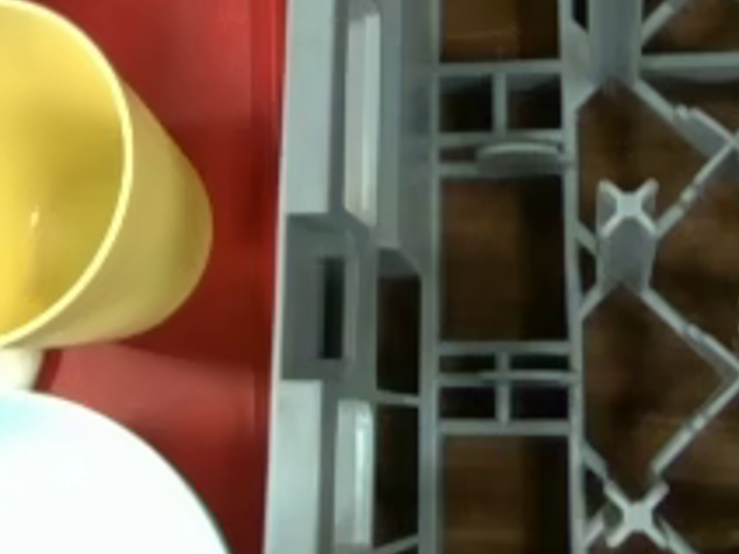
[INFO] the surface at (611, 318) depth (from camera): 28 cm
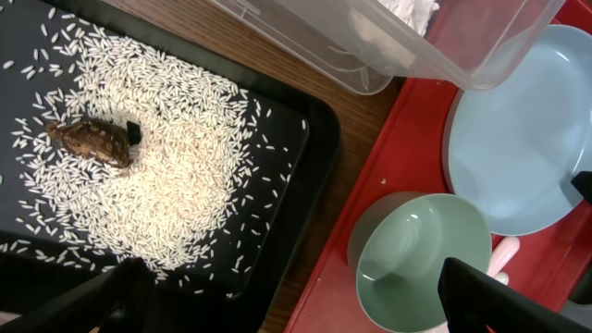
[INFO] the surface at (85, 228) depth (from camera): 21 cm
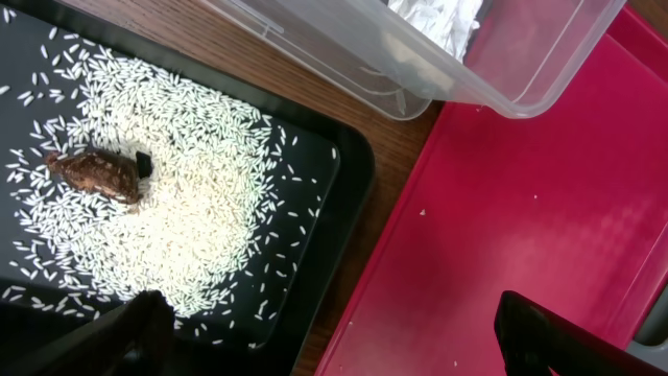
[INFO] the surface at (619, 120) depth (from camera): 29 cm
